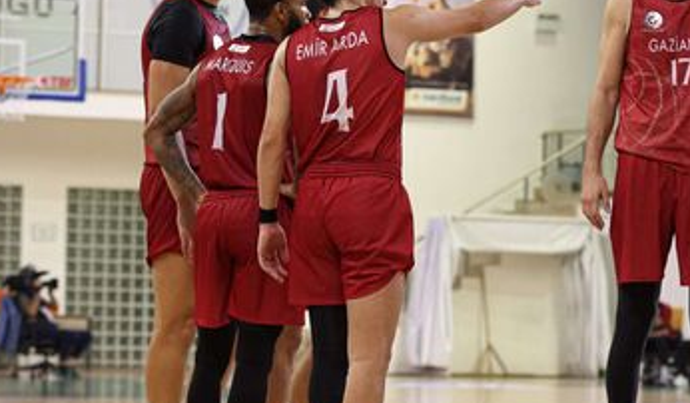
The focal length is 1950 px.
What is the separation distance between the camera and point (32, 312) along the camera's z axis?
966 inches

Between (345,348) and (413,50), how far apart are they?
26.1 metres

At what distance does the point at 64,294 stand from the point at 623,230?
24153 mm

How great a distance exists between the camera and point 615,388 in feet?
23.8

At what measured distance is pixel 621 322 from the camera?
722 centimetres

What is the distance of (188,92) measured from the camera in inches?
266

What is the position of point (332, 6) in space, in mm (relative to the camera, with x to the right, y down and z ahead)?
(-42, -635, 6385)

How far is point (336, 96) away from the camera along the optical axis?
6.23 metres

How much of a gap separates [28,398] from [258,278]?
11.0m

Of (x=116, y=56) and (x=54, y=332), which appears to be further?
(x=116, y=56)

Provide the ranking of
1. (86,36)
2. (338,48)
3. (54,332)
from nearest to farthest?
(338,48), (54,332), (86,36)

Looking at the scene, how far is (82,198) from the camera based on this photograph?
3082cm

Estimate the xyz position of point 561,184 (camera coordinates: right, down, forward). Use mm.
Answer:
(3594, -282, 32342)

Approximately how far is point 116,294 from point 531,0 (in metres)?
25.2

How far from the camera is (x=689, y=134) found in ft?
23.3

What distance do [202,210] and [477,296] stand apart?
25294 mm

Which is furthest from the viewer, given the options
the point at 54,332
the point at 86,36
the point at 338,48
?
the point at 86,36

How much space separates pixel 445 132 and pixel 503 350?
380 cm

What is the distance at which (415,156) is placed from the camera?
32685 millimetres

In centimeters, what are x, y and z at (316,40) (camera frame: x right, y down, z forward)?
(-9, -52, 631)

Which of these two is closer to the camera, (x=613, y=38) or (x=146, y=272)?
(x=613, y=38)

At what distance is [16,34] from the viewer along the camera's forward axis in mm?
22875

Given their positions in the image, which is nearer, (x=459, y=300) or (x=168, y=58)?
(x=168, y=58)
